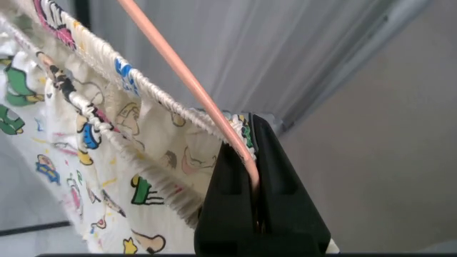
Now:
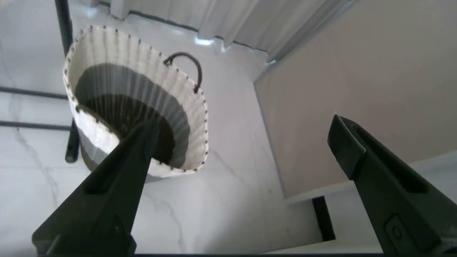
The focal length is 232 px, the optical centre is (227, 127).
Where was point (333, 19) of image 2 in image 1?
[338, 87]
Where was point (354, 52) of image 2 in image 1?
[369, 119]
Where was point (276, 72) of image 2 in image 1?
[290, 139]
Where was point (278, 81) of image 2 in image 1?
[294, 149]
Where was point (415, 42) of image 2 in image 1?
[432, 108]
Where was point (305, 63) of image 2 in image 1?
[319, 130]
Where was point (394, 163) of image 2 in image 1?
on the gripper
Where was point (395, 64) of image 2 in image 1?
[418, 130]
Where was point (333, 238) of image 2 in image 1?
out of view
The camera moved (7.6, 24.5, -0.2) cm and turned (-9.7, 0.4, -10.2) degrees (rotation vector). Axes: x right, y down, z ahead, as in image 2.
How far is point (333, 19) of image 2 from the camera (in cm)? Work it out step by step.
Match in image 1: (338, 87)
Lens distortion: small
Without the rotation = (338, 87) rotated by (9.7, -0.4, 10.2) degrees = (349, 67)
Parallax in y = 67 - 19 = 48 px
Pixels from centre = 67 - 127 = -60 px
Depth = (focal length * move down - pixels from centre * move ahead) / parallax = (232 * 24.5 - (-60) * (-0.2)) / 48 = (5684 - 12) / 48 = 5672 / 48 = 118.2 cm
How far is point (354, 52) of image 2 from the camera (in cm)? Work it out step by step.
Match in image 1: (369, 119)
Lens distortion: small
Without the rotation = (369, 119) rotated by (9.7, -0.4, 10.2) degrees = (371, 105)
Parallax in y = 105 - 52 = 53 px
Pixels from centre = 105 - 127 = -22 px
Depth = (focal length * move down - pixels from centre * move ahead) / parallax = (232 * 24.5 - (-22) * (-0.2)) / 53 = (5684 - 4.4) / 53 = 5679.6 / 53 = 107.2 cm
